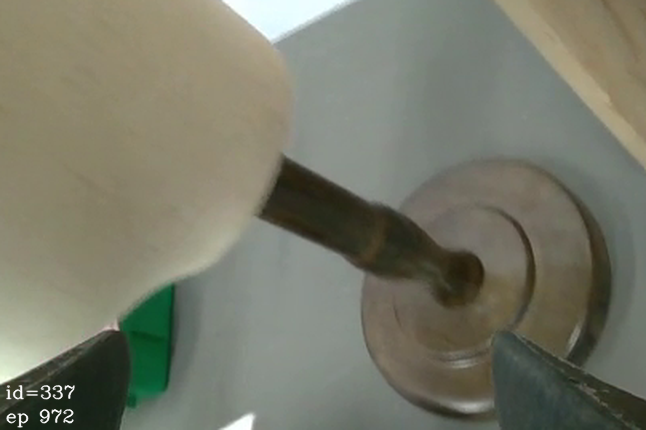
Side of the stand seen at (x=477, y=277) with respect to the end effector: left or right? right
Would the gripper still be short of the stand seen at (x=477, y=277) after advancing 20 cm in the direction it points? no
